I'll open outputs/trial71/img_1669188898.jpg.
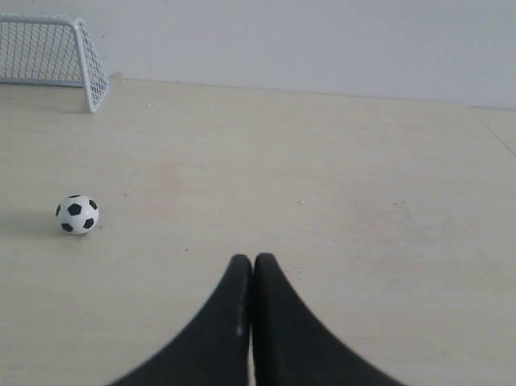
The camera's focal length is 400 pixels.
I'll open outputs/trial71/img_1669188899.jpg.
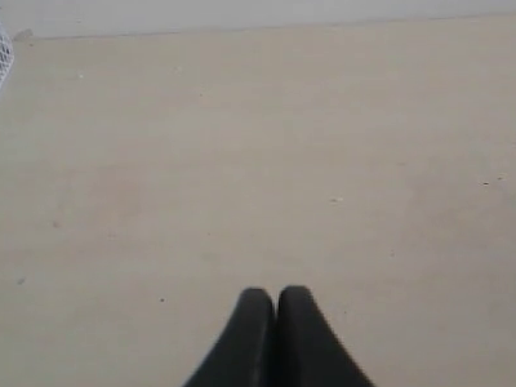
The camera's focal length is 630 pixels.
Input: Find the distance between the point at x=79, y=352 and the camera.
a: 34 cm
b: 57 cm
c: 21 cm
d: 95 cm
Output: a
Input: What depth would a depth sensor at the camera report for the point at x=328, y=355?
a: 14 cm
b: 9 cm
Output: b
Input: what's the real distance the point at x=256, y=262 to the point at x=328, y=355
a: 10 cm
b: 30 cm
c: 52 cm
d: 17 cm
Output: b
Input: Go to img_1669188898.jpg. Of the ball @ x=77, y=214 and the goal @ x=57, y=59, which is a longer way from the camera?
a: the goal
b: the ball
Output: a
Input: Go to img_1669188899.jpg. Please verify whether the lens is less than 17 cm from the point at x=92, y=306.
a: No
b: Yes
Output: a
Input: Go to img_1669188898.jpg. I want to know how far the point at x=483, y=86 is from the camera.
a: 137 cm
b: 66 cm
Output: b
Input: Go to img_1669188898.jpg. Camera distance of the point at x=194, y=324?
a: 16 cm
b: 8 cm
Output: b
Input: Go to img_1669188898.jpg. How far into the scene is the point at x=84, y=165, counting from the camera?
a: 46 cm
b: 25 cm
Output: a
